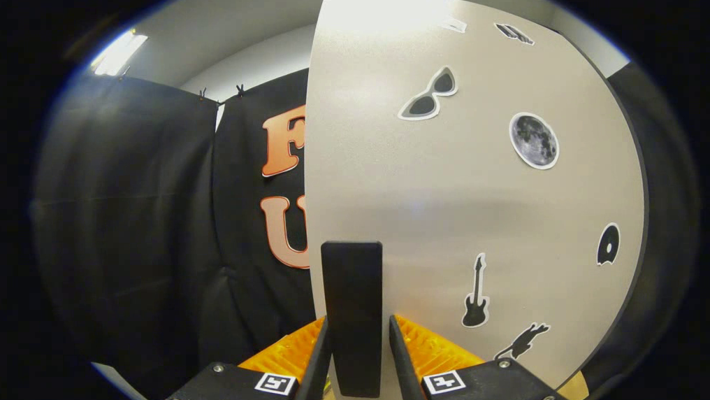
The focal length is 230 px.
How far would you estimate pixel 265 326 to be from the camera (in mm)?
909

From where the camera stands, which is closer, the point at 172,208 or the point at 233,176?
the point at 172,208

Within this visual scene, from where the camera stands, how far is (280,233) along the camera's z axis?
1.05 m

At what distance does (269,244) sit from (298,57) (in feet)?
4.29

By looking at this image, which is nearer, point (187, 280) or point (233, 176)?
point (187, 280)

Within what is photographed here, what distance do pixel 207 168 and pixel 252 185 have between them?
31.7cm

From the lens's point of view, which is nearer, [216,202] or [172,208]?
[172,208]

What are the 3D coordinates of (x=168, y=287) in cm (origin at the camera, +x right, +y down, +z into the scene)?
(-87.9, 43.1, 72.4)

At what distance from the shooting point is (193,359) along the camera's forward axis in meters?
0.65

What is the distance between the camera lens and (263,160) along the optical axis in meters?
1.10

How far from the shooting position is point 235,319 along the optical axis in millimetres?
894

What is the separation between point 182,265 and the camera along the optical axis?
0.84 metres

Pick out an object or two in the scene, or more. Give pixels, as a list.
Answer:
- black upright handle (351, 277)
- shoe cabinet door (465, 201)

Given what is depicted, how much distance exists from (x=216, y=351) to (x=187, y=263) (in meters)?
0.54

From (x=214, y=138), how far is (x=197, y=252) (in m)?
0.75

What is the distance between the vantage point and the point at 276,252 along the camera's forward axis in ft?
3.38

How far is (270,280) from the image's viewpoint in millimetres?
1002

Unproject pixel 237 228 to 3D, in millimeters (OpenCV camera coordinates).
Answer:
(-632, 159, 1106)
